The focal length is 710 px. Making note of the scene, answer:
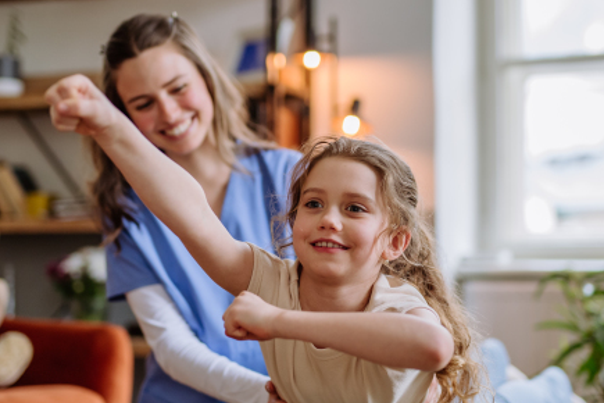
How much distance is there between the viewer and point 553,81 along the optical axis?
2.80m

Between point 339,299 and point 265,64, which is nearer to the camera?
point 339,299

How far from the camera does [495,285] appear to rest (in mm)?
2470

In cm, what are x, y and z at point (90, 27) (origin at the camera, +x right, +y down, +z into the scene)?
(-85, -70, 290)

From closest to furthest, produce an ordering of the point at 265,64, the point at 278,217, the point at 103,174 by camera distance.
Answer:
the point at 278,217, the point at 103,174, the point at 265,64

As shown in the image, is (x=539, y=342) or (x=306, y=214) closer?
(x=306, y=214)

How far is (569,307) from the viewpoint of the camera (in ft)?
7.63

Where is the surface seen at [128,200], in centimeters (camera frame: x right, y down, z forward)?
(-29, 0, 121)

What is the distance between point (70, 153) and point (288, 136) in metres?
0.99

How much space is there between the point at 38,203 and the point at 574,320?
199 centimetres

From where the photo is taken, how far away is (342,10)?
100 inches

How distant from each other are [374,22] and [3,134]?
1.62 metres

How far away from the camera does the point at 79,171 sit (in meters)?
2.89

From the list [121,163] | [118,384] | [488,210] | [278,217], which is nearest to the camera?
[121,163]

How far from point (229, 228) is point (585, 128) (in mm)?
2001

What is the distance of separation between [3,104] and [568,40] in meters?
2.19

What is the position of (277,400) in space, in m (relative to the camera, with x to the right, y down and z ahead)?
(-0.03, 0.25, 0.88)

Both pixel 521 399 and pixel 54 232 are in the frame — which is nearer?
pixel 521 399

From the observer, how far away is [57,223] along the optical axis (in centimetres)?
261

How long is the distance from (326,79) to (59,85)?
188 centimetres

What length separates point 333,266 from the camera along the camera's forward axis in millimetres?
797

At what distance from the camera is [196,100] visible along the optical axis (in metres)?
1.17

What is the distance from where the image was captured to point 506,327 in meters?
2.44
